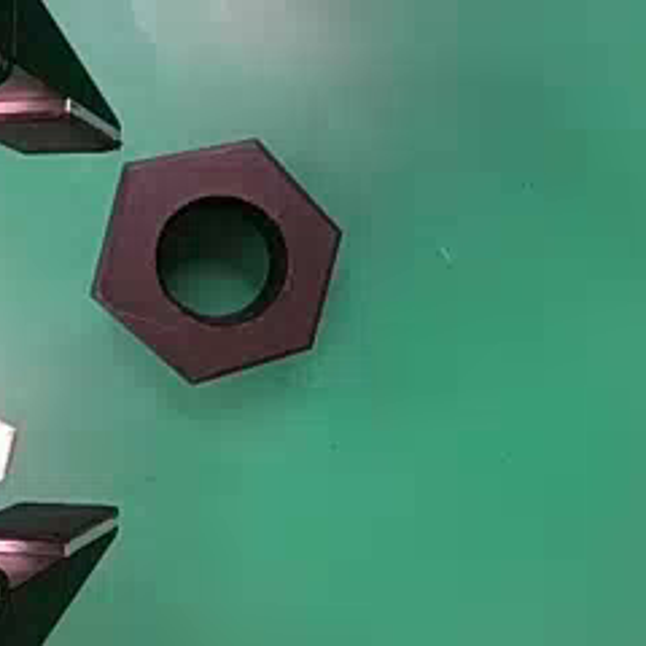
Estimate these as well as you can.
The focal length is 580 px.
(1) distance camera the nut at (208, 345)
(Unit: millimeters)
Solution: 233 mm.
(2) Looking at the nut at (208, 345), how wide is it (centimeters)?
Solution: 8.5 cm.
